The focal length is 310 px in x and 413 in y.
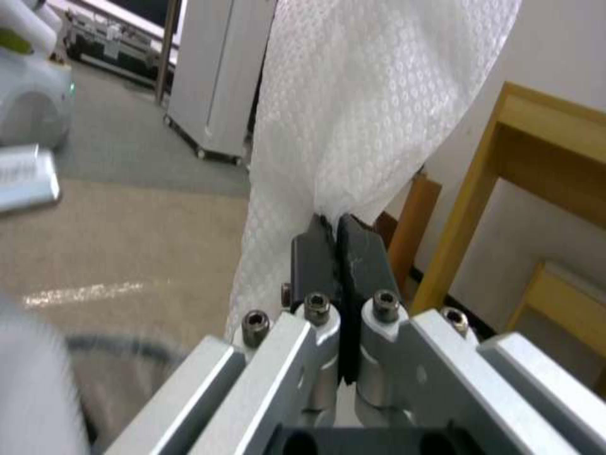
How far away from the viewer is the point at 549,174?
1.29 meters

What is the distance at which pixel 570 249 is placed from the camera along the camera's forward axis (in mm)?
1385

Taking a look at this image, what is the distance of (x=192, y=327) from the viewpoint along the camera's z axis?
0.79 metres

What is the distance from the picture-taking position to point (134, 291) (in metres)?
0.80

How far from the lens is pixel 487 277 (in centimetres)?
159.1

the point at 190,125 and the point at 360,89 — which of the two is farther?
the point at 190,125

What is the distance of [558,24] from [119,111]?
2.44 m

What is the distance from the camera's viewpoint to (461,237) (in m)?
1.38

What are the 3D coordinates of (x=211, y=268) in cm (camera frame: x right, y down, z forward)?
(-31.1, 9.7, 103.1)

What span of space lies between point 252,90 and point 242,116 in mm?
140

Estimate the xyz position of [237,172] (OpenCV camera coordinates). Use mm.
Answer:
(-430, -278, 1974)

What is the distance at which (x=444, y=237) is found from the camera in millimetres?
1280

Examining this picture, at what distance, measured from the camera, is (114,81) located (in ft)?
8.24

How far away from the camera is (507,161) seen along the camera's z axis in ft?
4.61

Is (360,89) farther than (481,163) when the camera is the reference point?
No

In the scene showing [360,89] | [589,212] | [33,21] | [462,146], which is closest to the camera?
[360,89]

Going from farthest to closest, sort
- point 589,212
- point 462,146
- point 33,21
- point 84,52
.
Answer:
point 84,52
point 462,146
point 589,212
point 33,21

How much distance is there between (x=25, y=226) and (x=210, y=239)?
531mm

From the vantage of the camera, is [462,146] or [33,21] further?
[462,146]

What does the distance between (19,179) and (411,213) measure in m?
1.37

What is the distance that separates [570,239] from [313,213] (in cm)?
173.6

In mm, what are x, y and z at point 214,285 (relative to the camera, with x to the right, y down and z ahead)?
(-279, 132, 965)

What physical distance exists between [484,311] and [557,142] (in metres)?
0.77
